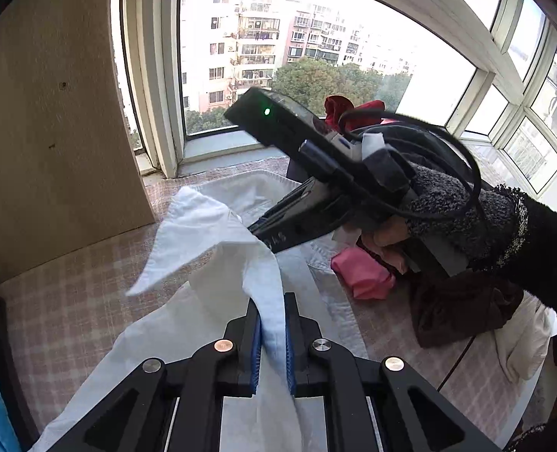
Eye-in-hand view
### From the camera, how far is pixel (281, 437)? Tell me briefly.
It's 0.136 m away.

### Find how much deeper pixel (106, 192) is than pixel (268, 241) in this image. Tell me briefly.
I'd say 0.059 m.

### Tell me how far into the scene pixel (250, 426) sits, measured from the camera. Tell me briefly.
Depth: 0.138 m.

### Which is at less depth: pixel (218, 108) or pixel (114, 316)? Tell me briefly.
Pixel (114, 316) is the nearer one.

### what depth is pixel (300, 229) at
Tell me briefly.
0.137 m, roughly.

